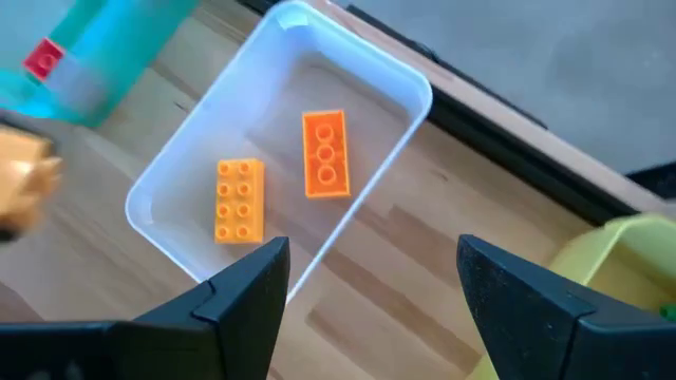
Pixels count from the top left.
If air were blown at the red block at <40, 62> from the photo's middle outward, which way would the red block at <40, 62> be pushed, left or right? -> Left.
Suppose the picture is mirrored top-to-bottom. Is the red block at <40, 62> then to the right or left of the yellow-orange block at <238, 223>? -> Left.
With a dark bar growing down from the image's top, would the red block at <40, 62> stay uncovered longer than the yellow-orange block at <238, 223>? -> No.
